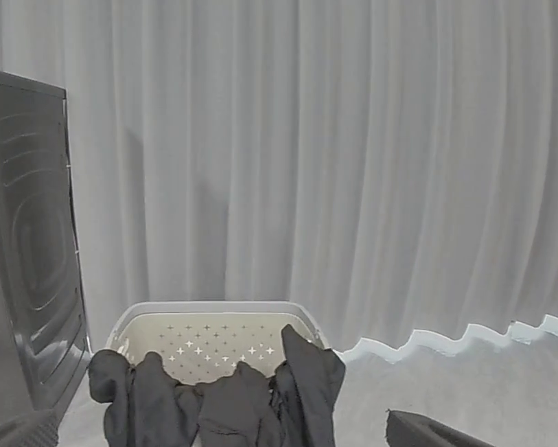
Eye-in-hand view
[INFO] estimated 3D distance, the clothes near (227, 417) to pixel (377, 214): 755 millimetres
[INFO] sensor-to-pixel (338, 437) distance: 816 millimetres
[INFO] farther item, pixel (537, 158) vs pixel (112, 380): pixel (537, 158)
[INFO] camera-to-clothes near (227, 417) distance: 469 millimetres
[INFO] pixel (198, 272) camera distance: 1078 millimetres
[INFO] pixel (165, 387)–pixel (112, 380) distance: 80 millimetres
[INFO] sensor-to-pixel (377, 214) distance: 1060 millimetres
[INFO] more distant: pixel (165, 387) or pixel (130, 294): pixel (130, 294)
